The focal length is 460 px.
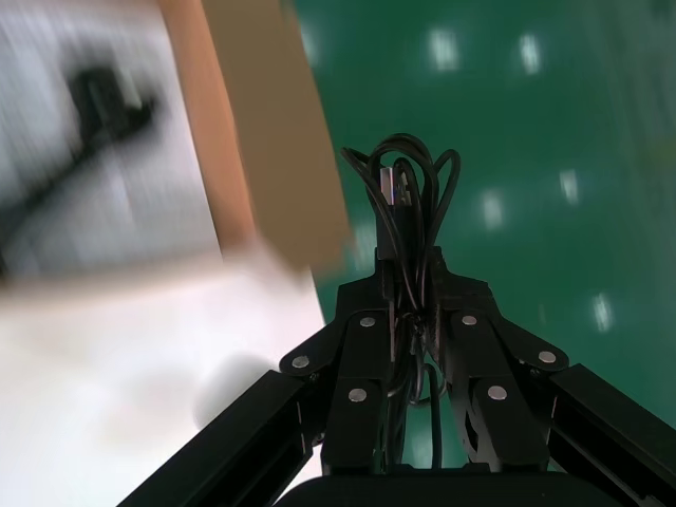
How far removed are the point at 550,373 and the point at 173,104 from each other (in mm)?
403

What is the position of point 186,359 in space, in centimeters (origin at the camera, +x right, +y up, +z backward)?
(-12.4, -8.8, -39.2)

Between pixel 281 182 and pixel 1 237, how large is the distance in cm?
20.3

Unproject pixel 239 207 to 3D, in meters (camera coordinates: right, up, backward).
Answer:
(-0.082, 0.038, -0.397)

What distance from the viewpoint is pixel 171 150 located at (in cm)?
40.7

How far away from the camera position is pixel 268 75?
0.428 meters

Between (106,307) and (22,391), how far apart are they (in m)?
0.074

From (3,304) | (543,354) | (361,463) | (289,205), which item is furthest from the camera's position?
(289,205)

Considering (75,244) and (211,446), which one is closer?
(211,446)

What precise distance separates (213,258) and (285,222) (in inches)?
2.75

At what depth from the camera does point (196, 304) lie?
1.321 feet

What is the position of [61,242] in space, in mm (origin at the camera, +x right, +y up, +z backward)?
(-200, 8, -353)

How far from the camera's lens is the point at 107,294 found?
14.42 inches

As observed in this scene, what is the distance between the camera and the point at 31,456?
32.7 cm

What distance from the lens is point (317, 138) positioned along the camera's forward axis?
44.9 cm

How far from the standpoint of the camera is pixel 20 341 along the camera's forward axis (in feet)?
1.094

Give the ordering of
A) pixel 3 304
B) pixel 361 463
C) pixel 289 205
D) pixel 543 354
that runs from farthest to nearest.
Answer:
pixel 289 205
pixel 3 304
pixel 543 354
pixel 361 463

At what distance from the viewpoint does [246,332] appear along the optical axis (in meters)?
0.424

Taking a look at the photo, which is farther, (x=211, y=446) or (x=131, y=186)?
(x=131, y=186)

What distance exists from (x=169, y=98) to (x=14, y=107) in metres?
0.110

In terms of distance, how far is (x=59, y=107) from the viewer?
0.366m

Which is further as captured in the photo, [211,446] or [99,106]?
[99,106]

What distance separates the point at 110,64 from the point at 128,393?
0.262m
